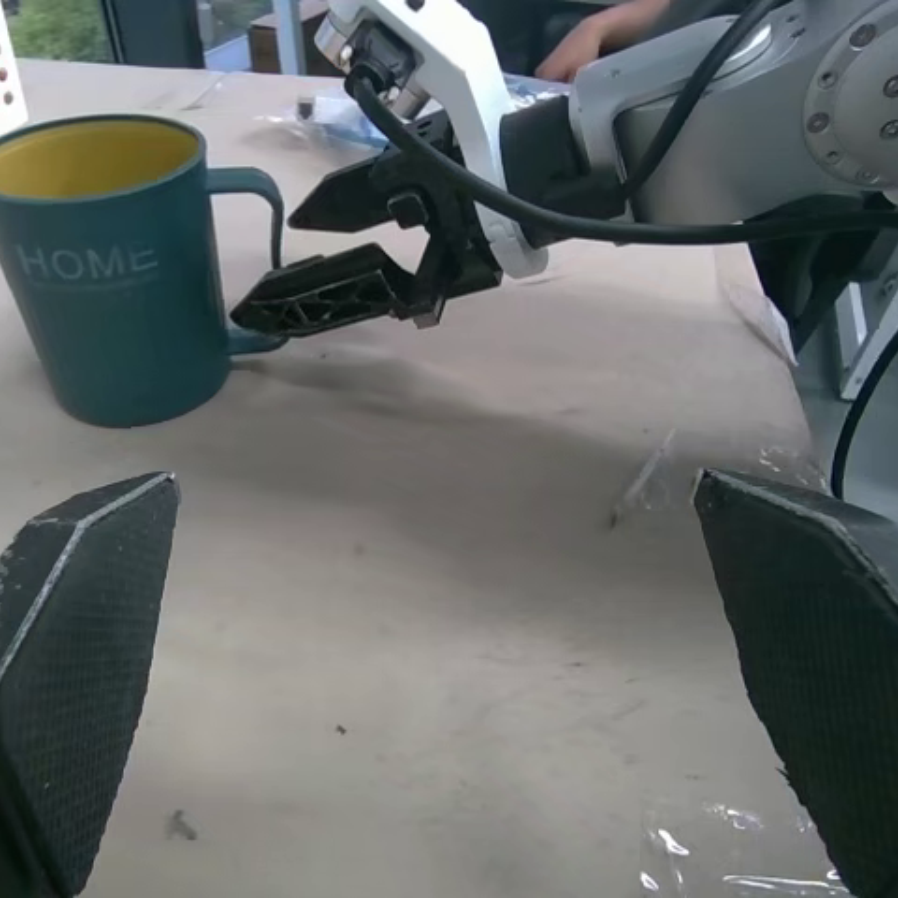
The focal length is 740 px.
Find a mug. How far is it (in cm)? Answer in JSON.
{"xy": [94, 204], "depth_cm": 22.8}
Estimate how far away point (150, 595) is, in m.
0.09
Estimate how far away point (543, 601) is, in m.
0.22
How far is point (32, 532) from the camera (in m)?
0.07
